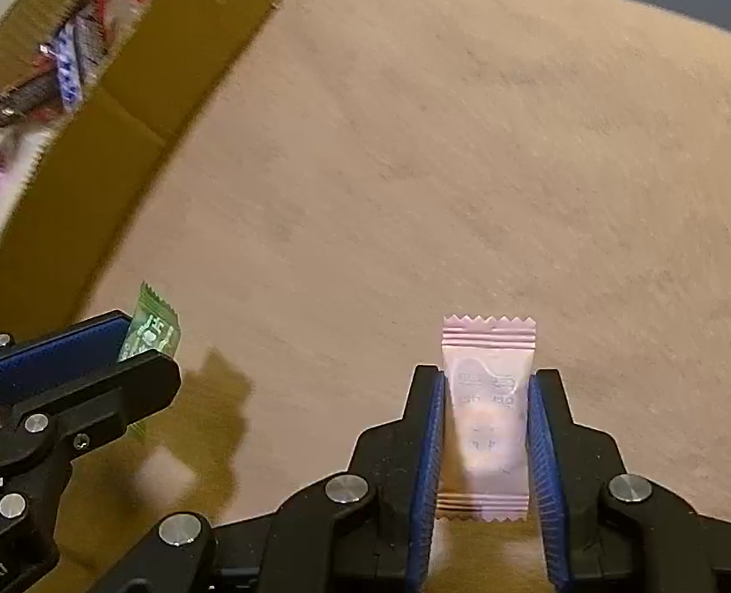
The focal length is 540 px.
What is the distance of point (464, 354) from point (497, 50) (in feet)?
0.43

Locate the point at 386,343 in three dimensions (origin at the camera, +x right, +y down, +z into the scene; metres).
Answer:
(0.007, 0.015, 0.180)

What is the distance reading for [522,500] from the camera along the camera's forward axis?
119mm

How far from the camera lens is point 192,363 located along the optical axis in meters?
0.20

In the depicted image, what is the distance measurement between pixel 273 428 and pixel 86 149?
0.14m

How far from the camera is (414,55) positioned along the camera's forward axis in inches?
8.12

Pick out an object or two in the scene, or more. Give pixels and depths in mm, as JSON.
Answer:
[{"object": "pink candy packet", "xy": [488, 422], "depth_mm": 122}, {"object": "pink cloth", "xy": [652, 183], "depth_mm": 160}, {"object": "green packet", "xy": [151, 326], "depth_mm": 159}]

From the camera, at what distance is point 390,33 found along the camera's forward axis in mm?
214

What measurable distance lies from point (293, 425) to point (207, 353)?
0.05 metres

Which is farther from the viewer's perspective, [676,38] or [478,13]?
[478,13]

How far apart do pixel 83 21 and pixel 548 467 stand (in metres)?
0.27

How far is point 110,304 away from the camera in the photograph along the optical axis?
0.23 meters

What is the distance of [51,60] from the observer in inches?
10.14

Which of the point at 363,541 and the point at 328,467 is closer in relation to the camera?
the point at 363,541

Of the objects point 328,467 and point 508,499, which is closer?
point 508,499

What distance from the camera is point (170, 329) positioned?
0.16 metres

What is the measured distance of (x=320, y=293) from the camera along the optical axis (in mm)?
193

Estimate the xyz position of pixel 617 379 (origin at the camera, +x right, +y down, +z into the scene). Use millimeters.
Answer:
(75, 26, 151)
